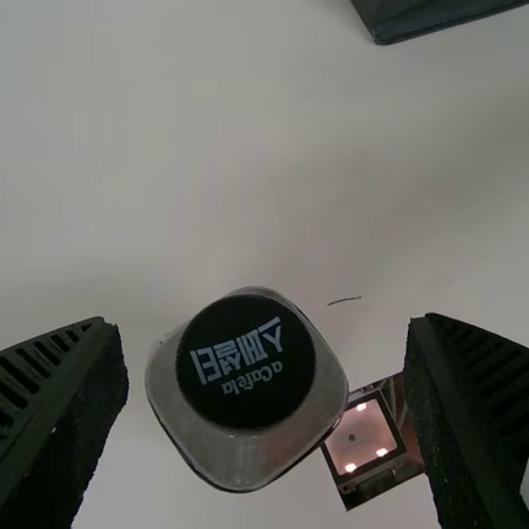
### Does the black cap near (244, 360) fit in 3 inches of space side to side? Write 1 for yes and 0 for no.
1

